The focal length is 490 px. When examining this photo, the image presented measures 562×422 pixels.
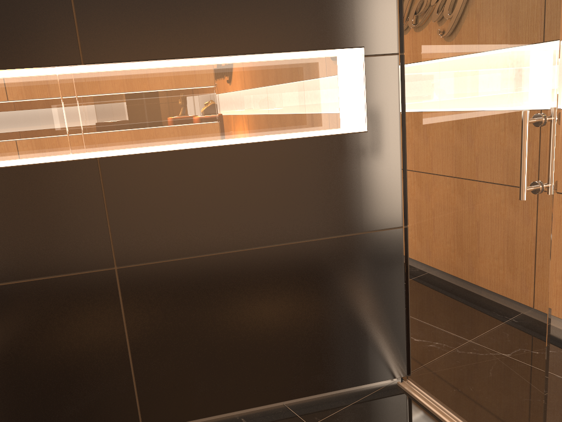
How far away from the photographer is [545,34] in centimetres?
165

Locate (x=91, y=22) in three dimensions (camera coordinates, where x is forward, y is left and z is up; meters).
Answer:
(2.06, 0.80, 0.80)

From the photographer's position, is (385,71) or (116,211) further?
(385,71)

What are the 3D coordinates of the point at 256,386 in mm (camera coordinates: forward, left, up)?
(2572, 132, -924)

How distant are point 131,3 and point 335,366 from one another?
205cm

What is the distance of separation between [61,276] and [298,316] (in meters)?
1.17

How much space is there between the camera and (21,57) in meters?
2.03

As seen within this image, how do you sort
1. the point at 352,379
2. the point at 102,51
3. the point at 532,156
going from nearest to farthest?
1. the point at 532,156
2. the point at 102,51
3. the point at 352,379

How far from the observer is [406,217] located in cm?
252

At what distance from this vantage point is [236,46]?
2.21 m

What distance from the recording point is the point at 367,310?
8.63 feet

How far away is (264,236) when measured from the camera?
242cm

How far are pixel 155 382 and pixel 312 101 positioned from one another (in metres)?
1.60

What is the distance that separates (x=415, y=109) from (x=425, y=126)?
4.0 inches

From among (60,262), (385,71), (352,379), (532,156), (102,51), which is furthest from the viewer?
(352,379)

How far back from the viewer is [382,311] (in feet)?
8.70

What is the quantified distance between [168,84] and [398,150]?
3.86 feet

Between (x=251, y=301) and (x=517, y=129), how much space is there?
1.44 metres

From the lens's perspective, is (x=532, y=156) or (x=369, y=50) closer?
(x=532, y=156)

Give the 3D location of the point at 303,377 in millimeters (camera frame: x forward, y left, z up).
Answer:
(2625, -120, -898)

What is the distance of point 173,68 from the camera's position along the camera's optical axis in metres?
2.17

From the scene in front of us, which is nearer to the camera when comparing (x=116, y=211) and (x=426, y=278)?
(x=116, y=211)

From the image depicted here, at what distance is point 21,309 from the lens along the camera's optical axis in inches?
87.8
